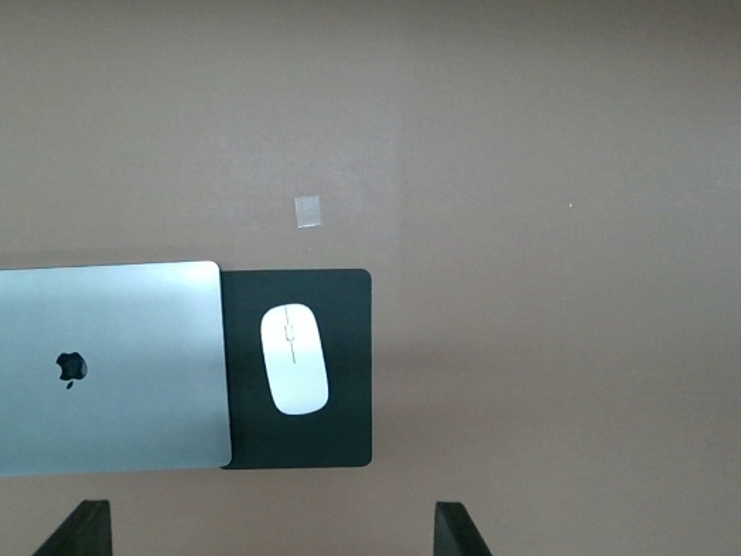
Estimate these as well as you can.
lateral offset of the silver laptop near (85, 368) from the gripper fingers in cm? Leave out the unit. Count right as positive. -21.3
Along the tool's pointing axis, how far past the tip is the mouse near (290, 333) in cm? Leave out the unit. 37.9
How far forward is the silver laptop near (85, 368), measured from the fingertips along where the gripper points in cm? Leave out the unit. 38.0
How far vertically does the mouse near (290, 333) sit from the gripper's forward line, in the gripper's own frame in cm? Leave out the unit. Use signs: + is down. -0.4
